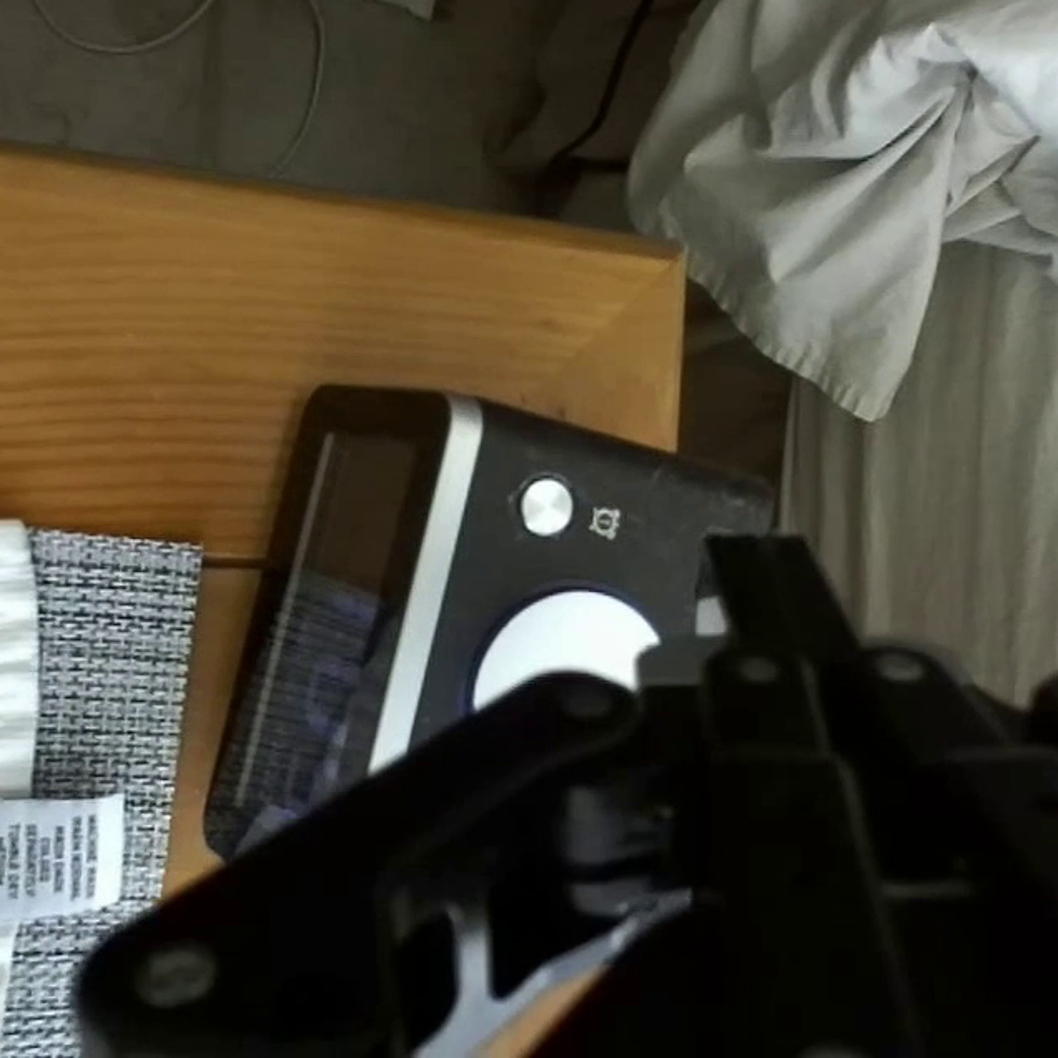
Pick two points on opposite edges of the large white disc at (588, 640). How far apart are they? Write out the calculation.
True size ≈ 3.4 cm
Endpoints: (485, 654), (656, 632)
Size in the image = √((656 - 485)² + (654 - 632)²) = 172 px
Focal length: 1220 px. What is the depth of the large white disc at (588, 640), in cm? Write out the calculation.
Distance from the camera = focal length · true size / size in the image = 1220 · 3.4 / 172 = 24.1 cm
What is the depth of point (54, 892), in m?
0.254
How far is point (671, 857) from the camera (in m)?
0.125
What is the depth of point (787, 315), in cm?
53.9
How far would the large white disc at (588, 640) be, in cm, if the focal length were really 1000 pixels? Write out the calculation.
Distance from the camera = focal length · true size / size in the image = 1000 · 3.4 / 172 = 19.8 cm
